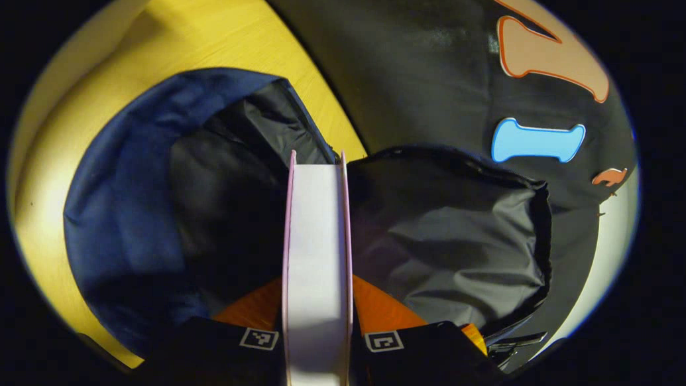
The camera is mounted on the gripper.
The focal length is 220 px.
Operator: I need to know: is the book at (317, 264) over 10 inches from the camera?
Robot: no
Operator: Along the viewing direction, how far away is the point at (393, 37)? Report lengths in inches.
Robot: around 8.9 inches
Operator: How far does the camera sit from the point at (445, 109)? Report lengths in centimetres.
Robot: around 35.1 centimetres
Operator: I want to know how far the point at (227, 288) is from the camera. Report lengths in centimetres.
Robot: around 12.3 centimetres
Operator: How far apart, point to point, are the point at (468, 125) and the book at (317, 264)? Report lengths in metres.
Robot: around 0.431 metres
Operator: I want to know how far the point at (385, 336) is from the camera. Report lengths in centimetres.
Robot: around 6.9 centimetres
